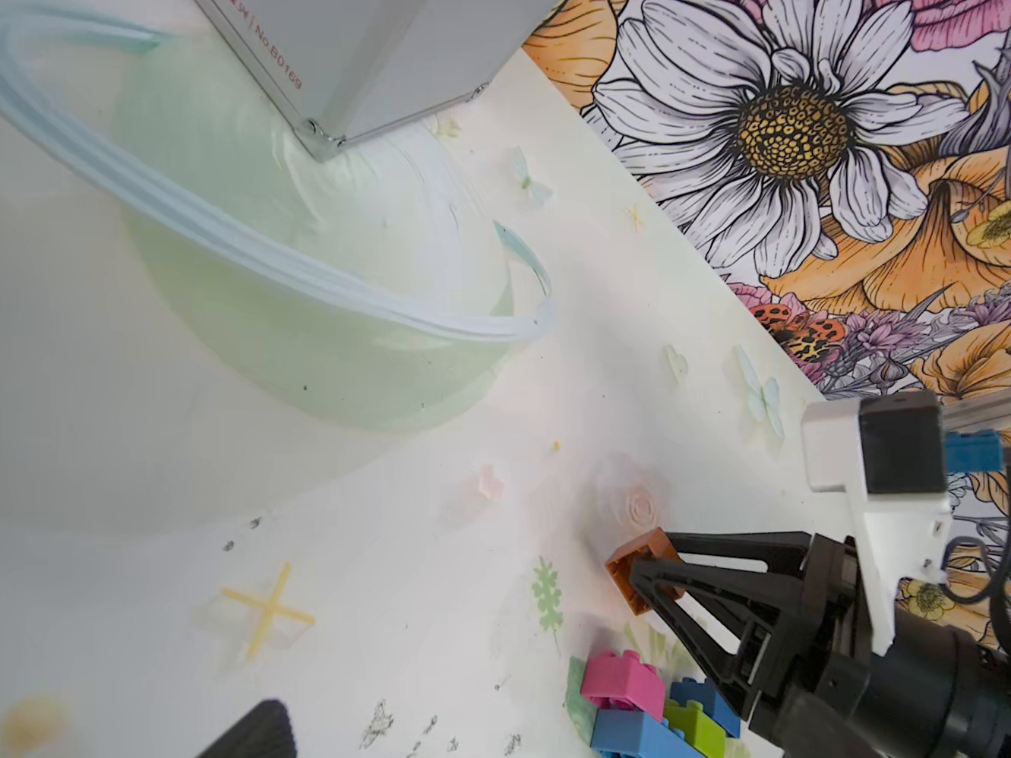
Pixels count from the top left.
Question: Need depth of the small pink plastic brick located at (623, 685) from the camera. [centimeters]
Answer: approx. 26 cm

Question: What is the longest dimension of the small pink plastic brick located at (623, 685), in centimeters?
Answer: approx. 4 cm

